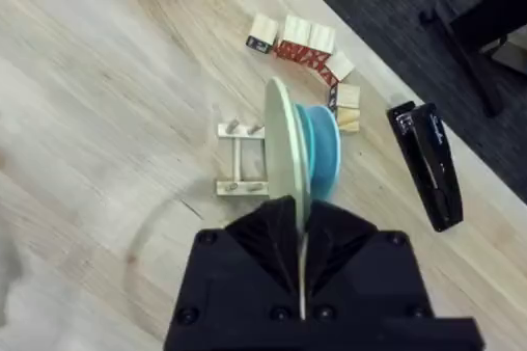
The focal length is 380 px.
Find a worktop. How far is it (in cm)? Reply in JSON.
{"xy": [85, 124], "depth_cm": 41.6}
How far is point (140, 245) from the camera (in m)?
0.43
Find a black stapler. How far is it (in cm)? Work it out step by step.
Location: (430, 165)
Edges: (408, 102), (458, 223)
Size in the image = sqrt((458 - 408)^2 + (223 - 102)^2) = 131 px
Physical size: about 17.5 cm
Distance from the camera = focal length * physical size / size in the image = 380 * 17.5 / 131 = 50.8 cm
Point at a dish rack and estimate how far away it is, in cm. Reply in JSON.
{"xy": [242, 161], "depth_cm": 46.2}
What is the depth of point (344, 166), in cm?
50.0
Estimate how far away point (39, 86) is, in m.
0.41
